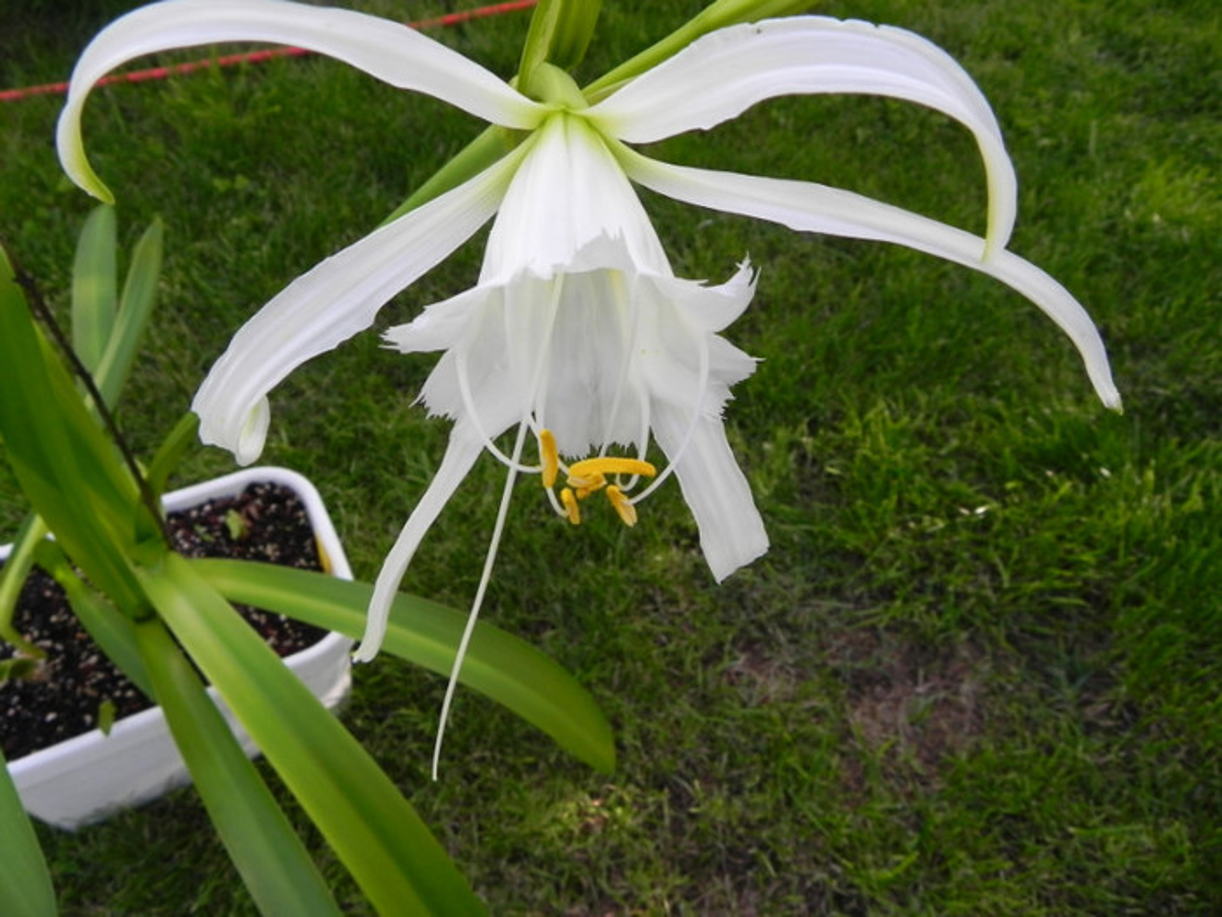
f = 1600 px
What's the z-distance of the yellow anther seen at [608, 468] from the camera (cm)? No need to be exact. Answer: Roughly 30 cm.
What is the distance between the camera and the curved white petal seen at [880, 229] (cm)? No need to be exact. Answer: Estimated at 28 cm.
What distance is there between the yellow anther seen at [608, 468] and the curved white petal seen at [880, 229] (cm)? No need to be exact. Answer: About 7 cm.
